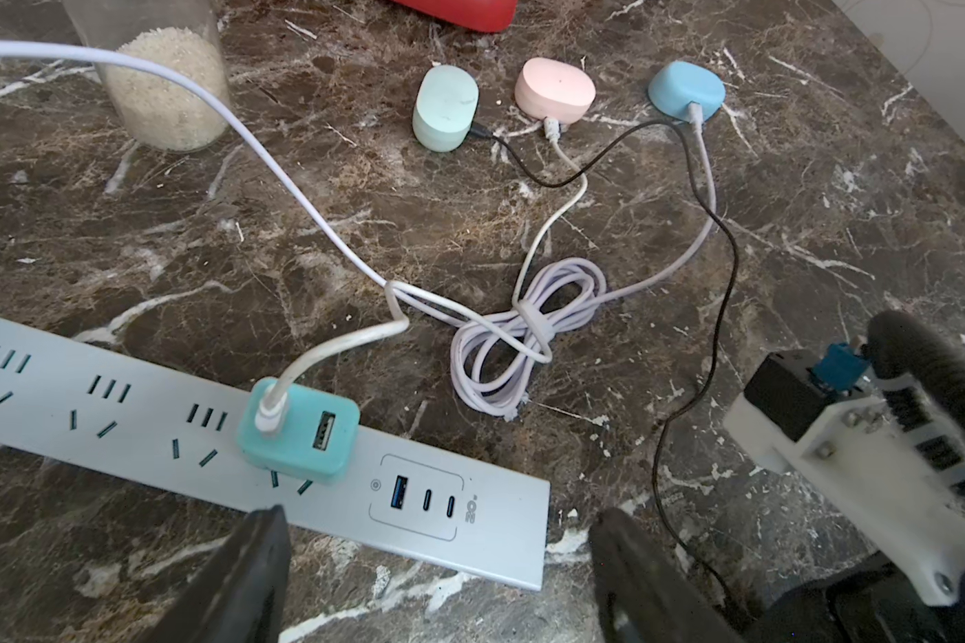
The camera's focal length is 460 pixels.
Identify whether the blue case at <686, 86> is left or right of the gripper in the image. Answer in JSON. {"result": "right"}
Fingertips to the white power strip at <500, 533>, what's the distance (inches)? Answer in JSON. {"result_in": 5.0}
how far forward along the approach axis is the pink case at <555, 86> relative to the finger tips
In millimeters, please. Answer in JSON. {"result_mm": 304}
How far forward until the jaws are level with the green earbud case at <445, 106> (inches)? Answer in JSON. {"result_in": 10.3}
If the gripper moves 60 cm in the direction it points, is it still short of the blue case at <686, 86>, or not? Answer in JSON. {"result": false}
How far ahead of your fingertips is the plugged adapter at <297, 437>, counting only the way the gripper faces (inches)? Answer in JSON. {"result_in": 2.3}
